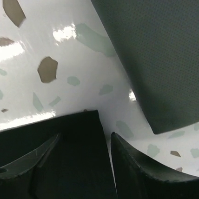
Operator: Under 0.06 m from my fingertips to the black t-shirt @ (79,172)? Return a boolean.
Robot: True
